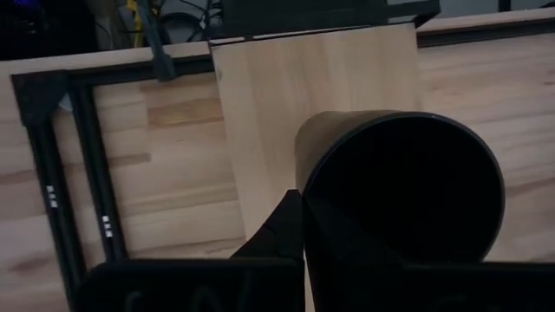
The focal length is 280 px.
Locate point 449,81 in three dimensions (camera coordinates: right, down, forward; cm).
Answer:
(26.4, -12.1, 43.2)

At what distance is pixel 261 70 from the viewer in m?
0.241

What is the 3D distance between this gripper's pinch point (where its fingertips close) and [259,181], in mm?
144

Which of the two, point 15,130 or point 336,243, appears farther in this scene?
point 15,130

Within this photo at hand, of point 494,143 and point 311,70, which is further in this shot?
point 494,143

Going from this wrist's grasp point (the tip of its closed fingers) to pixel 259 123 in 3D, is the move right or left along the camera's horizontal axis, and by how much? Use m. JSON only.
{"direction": "left", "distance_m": 0.028}

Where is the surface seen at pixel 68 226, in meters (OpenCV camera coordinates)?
(-0.268, 0.086, 0.353)

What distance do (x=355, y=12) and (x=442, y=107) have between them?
0.881ft

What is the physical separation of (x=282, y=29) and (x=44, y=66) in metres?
0.302

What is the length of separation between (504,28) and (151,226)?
61.1cm

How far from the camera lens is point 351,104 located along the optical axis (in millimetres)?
257

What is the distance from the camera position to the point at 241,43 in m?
0.237

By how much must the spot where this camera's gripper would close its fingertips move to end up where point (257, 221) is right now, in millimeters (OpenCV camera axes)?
(-31, 38, 146)

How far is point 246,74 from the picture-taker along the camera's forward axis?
0.240 m

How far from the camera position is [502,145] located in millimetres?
459

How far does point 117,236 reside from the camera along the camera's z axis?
0.366 m

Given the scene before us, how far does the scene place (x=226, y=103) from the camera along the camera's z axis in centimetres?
24.1

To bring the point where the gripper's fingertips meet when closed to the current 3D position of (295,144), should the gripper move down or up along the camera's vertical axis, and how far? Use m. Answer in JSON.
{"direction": "up", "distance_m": 0.032}

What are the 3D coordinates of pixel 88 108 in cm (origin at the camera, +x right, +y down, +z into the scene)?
(-23.9, -6.3, 34.7)

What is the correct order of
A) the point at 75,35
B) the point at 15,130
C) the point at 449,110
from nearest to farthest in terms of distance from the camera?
the point at 15,130 < the point at 449,110 < the point at 75,35

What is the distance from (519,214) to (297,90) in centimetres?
48.2

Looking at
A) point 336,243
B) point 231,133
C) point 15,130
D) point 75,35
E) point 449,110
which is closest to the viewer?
point 336,243

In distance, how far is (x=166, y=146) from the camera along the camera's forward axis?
0.375m

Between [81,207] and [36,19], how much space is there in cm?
59.2

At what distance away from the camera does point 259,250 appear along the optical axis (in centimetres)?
6.2

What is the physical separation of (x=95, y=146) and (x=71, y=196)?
0.252 feet

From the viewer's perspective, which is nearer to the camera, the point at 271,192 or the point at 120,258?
the point at 271,192
